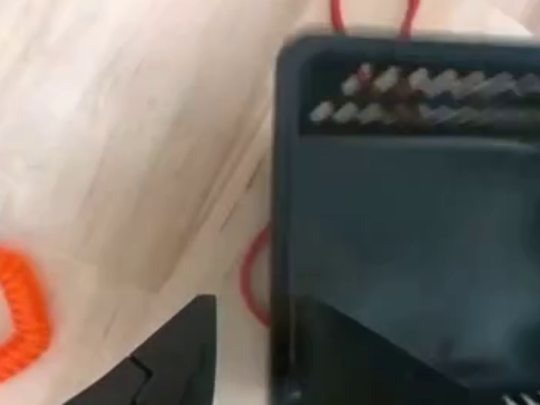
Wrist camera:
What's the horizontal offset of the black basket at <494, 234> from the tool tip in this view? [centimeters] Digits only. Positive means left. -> -8.3
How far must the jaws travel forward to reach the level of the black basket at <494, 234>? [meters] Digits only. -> 0.062
